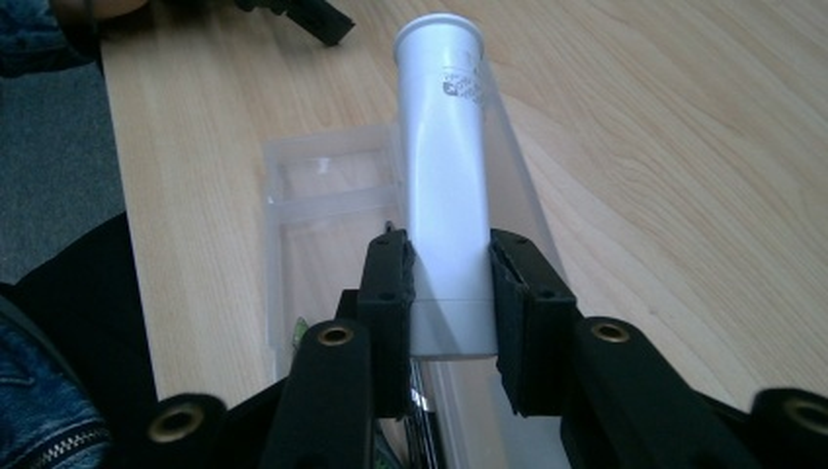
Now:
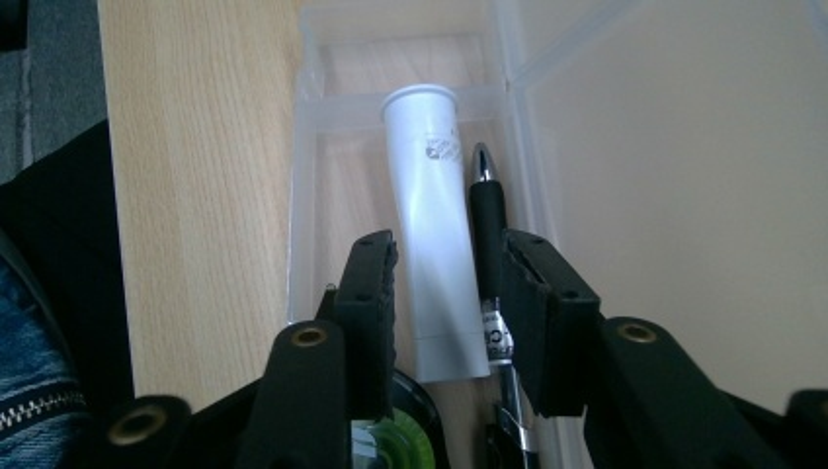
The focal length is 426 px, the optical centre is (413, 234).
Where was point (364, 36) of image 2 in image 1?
[308, 156]
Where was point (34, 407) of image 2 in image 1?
[79, 439]
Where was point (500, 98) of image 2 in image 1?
[401, 190]
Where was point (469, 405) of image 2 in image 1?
hidden
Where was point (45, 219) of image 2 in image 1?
[63, 308]
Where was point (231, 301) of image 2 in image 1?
[226, 343]
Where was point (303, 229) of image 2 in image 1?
[274, 289]
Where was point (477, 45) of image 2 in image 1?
[384, 157]
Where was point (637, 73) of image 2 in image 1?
[489, 166]
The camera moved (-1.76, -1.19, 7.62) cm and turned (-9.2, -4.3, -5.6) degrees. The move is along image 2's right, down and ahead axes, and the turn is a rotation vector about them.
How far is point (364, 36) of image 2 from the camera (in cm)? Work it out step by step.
Match in image 1: (308, 156)
Lens distortion: small
Without the rotation = (308, 156) rotated by (9.2, 4.3, 5.6) degrees = (349, 76)
Shift in y = 76 - 36 = 40 px
Pixels from centre = 76 - 234 = -158 px
Depth = (focal length · move down - pixels from centre · move ahead) / shift = (426 · (-1.19) - (-158) · 7.62) / 40 = (-506.94 - (-1203.96)) / 40 = 697.02 / 40 = 17.4 cm
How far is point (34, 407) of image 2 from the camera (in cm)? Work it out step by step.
Match in image 1: (79, 439)
Lens distortion: small
Without the rotation = (79, 439) rotated by (9.2, 4.3, 5.6) degrees = (130, 324)
Shift in x = 130 - 34 = 96 px
Pixels from centre = 130 - 413 = -283 px
Depth = (focal length · move right - pixels from centre · move ahead) / shift = (426 · (-1.76) - (-283) · 7.62) / 96 = (-749.76 - (-2156.46)) / 96 = 1406.7 / 96 = 14.7 cm
